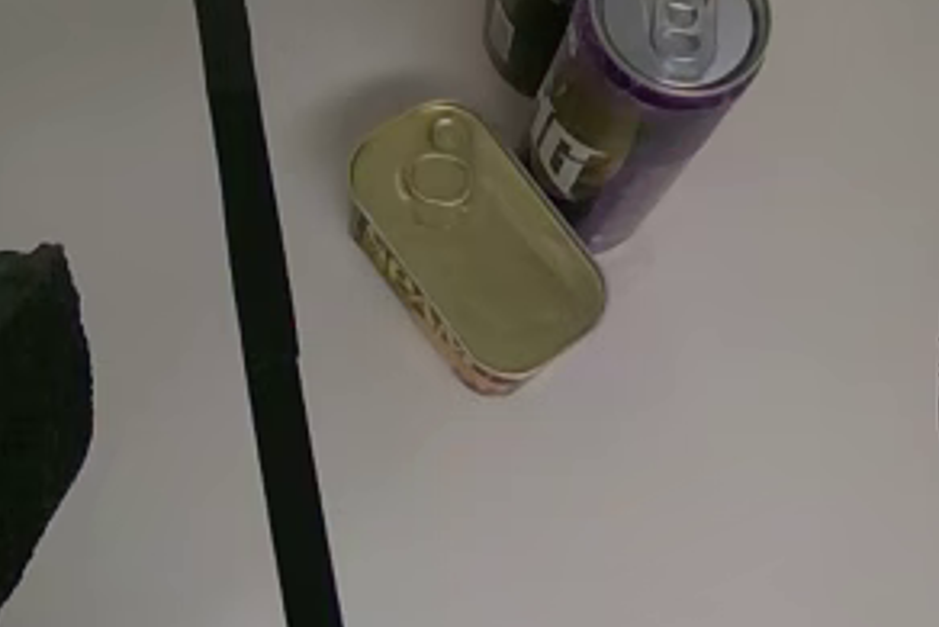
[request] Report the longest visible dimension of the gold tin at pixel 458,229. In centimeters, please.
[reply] I make the gold tin at pixel 458,229 about 10.0 cm.
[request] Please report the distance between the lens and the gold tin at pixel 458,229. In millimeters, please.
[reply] About 437 mm from the camera.
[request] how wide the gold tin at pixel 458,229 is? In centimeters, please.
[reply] Probably around 5.9 cm.
